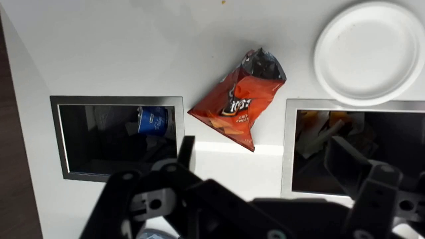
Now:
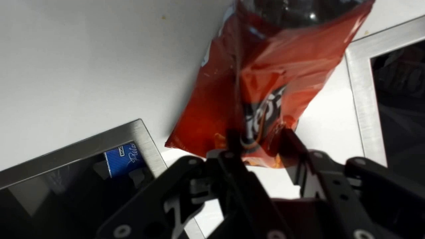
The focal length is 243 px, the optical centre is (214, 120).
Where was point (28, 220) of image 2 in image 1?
[85, 133]
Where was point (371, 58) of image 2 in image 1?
[297, 110]
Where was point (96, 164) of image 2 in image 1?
[128, 123]
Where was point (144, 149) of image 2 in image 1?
[176, 112]
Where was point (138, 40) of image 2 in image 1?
[197, 61]
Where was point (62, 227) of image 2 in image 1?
[95, 151]
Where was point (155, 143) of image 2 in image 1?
[183, 110]
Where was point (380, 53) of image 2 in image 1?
[302, 109]
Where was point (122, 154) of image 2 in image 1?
[151, 121]
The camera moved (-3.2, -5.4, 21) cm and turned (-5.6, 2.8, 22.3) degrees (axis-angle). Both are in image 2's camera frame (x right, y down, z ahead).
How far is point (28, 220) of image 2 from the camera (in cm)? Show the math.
Same point in image 1: (85, 133)
Lens distortion: small
Without the rotation = (85, 133) rotated by (5.6, -2.8, -22.3) degrees = (82, 161)
Shift in y = 161 - 220 = -59 px
Pixels from centre = 161 - 120 = 41 px
Depth = (focal length * move down - pixels from centre * move ahead) / shift = (243 * (-5.4) - 41 * 21) / (-59) = (-1312.2 - 861) / (-59) = -2173.2 / (-59) = 36.8 cm
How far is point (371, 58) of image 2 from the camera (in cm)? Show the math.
Same point in image 1: (297, 110)
Lens distortion: small
Without the rotation = (297, 110) rotated by (5.6, -2.8, -22.3) degrees = (271, 58)
Shift in x = 271 - 371 = -100 px
Pixels from centre = 271 - 214 = 57 px
Depth = (focal length * move right - pixels from centre * move ahead) / shift = (243 * (-3.2) - 57 * 21) / (-100) = (-777.6 - 1197) / (-100) = -1974.6 / (-100) = 19.7 cm
